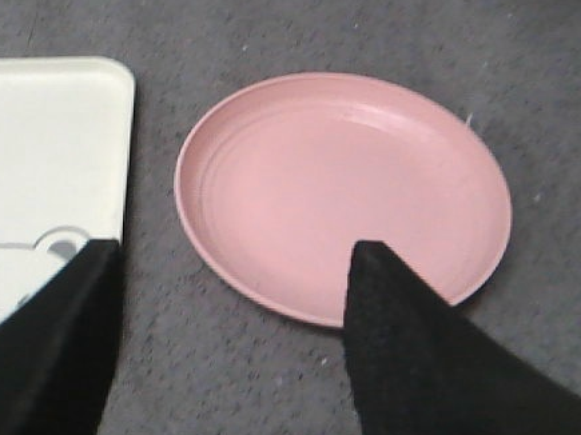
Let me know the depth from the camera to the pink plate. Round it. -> 0.43 m.
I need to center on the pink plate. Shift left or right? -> Right.
